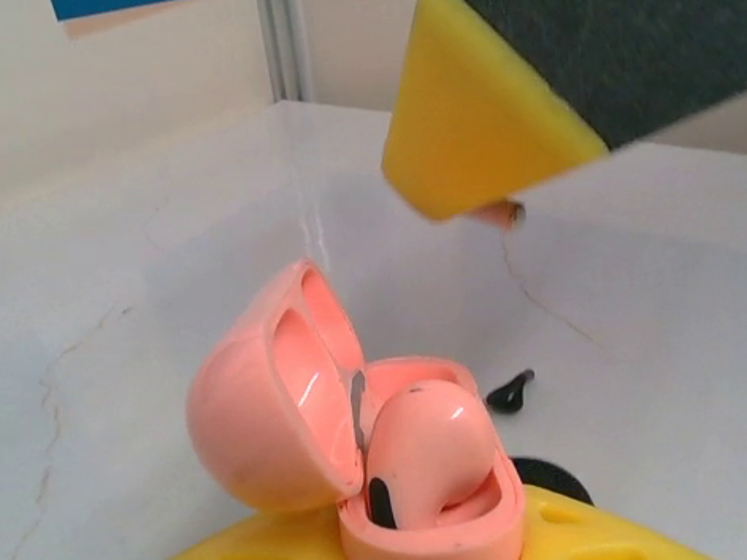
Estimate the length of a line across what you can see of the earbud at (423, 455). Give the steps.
Physical span ≈ 1.5 cm
Opposite edges: (367, 455), (494, 455)
Span in pixels = 494 - 367 = 127 px
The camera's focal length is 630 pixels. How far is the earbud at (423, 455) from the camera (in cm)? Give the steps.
Distance = focal length * physical span / span in pixels = 630 * 1.5 / 127 = 7.4 cm
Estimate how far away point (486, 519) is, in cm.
6.5
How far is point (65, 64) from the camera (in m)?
0.565
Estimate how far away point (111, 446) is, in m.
0.276
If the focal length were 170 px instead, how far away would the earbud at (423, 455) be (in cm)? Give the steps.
Distance = focal length * physical span / span in pixels = 170 * 1.5 / 127 = 2.0 cm
